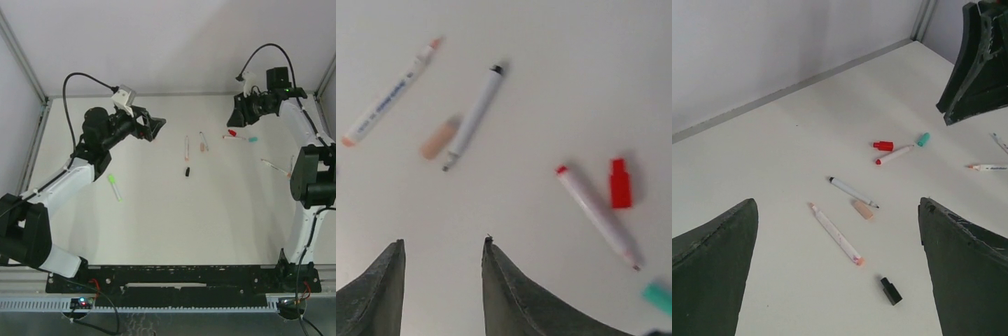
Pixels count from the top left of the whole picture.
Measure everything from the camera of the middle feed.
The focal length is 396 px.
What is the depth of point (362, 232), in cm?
33.0
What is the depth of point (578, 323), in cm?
7.7
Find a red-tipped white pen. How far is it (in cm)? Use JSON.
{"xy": [597, 214], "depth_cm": 26.8}
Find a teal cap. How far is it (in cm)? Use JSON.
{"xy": [667, 301], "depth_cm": 25.5}
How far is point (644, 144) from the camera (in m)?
0.264
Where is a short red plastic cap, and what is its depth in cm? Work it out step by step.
Position in the image: (620, 183)
Endpoints: (618, 157), (621, 209)
Size in the image = sqrt((621 - 618)**2 + (209 - 157)**2) = 52 px
Physical size ~ 3.4 cm
Distance from the camera = focal length * physical size / size in the image = 396 * 3.4 / 52 = 25.9 cm
